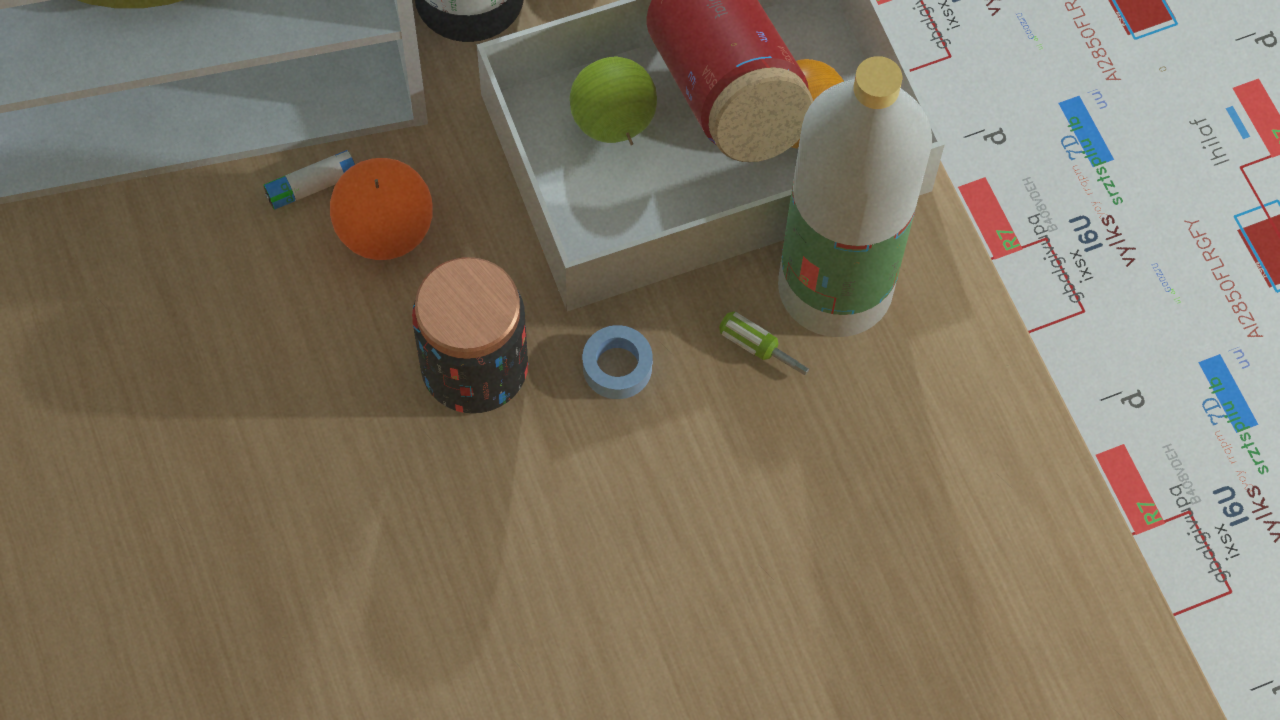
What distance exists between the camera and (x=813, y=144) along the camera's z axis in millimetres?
1615

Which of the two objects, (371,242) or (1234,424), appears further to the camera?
(1234,424)

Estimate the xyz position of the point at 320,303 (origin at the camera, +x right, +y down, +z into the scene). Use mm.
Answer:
(-241, -43, 1829)

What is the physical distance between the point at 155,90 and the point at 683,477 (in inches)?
20.38

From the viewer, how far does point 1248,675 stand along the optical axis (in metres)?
2.361

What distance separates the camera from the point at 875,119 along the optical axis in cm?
157.5

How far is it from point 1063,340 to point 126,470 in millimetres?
1097

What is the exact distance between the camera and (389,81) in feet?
6.217

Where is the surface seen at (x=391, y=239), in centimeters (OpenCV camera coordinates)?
(-18.4, -8.9, 179.4)

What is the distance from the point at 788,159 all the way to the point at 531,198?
21.0 cm

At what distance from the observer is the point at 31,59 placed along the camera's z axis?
1.748 m

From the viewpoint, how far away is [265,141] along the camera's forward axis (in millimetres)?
1872

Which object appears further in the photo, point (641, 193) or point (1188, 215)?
point (1188, 215)

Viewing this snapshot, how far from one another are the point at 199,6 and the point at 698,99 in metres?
0.370

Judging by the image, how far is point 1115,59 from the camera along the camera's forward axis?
2.638 meters

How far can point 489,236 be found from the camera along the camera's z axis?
1.854 meters
